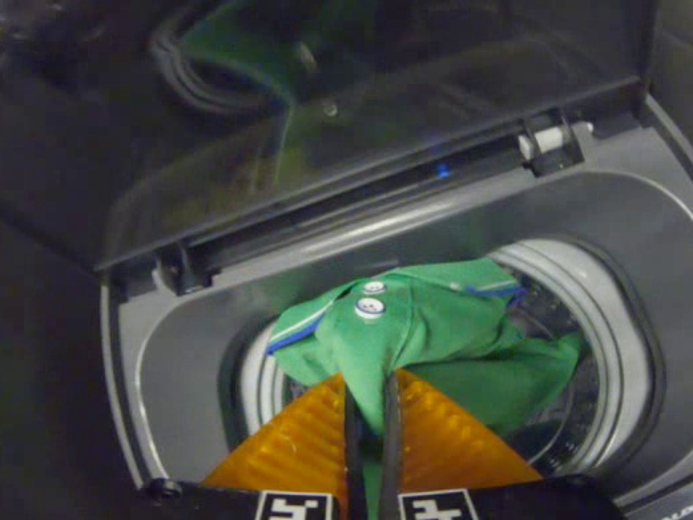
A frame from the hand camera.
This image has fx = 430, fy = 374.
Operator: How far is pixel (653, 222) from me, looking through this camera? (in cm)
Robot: approximately 18.1 cm
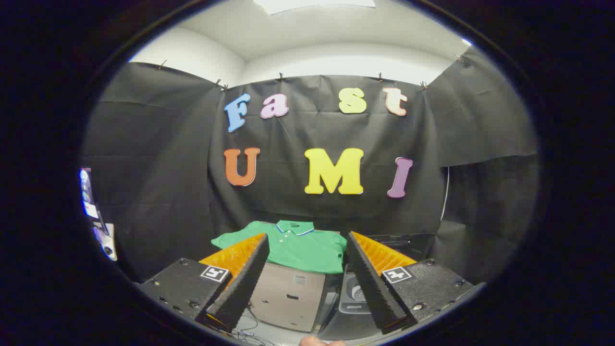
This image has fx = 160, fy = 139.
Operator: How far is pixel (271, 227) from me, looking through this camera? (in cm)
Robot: approximately 58.5 cm
